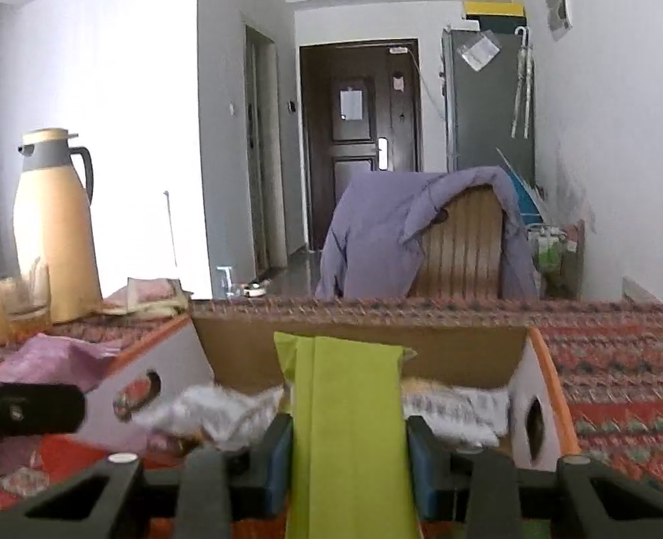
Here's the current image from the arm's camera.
The point at (600,44) further away than the point at (652,104)?
yes
The point at (18,121) further away than the point at (320,64)?
no
The point at (662,143) further away than the point at (169,92)?
no
depth from camera for the point at (99,22)
Measure in meters. Just the number.
2.72
The point at (169,92) to the point at (600,44), how far? Measure in meters. Just the number.
2.35
Estimate the real-world distance between the point at (662,143) and the point at (652,104). Measure in meters. Just the number.
0.13
